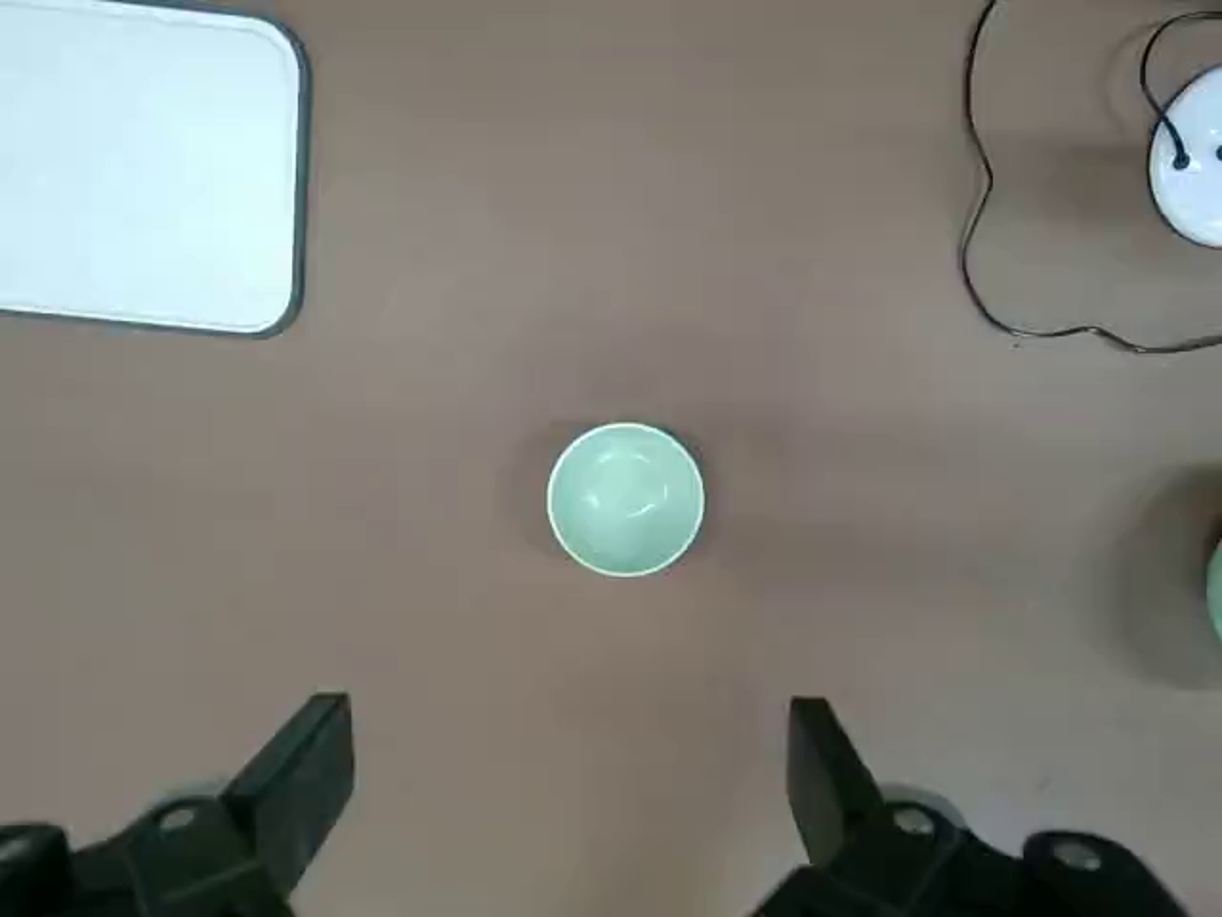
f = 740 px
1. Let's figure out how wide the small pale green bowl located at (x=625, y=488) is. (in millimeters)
123 millimeters
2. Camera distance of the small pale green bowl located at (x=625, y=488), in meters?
0.606 meters
